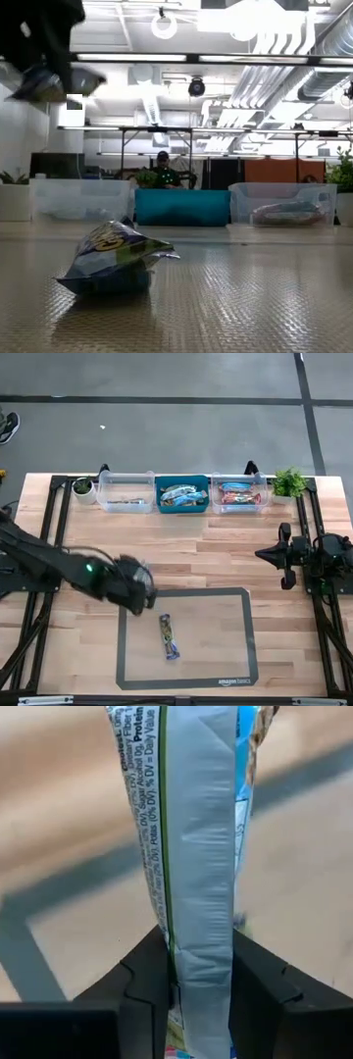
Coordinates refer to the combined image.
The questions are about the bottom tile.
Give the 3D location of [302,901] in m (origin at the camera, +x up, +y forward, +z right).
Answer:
(-0.018, 0.297, 0.117)

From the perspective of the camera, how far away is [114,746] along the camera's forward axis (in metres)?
0.238

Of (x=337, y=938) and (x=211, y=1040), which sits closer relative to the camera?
(x=211, y=1040)

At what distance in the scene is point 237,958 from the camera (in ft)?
0.257

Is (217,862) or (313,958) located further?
(313,958)

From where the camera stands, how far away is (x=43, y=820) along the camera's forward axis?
0.225 m

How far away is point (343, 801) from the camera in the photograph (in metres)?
0.304

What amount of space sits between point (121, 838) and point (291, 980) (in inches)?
7.84

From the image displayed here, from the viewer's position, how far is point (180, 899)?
7.7 centimetres

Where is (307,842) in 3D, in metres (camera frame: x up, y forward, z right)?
(0.036, 0.294, 0.120)

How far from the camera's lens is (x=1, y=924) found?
0.221 meters

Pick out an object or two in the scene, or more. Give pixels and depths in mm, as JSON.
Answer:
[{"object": "light-blue granola bar", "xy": [195, 823], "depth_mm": 71}]

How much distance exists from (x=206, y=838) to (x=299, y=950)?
261 millimetres

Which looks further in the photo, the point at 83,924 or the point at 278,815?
the point at 278,815

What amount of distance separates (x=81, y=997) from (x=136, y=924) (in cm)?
19.7

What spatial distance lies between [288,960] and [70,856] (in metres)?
0.213

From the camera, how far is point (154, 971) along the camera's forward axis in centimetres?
7.0

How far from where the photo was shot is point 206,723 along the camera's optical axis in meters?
0.065
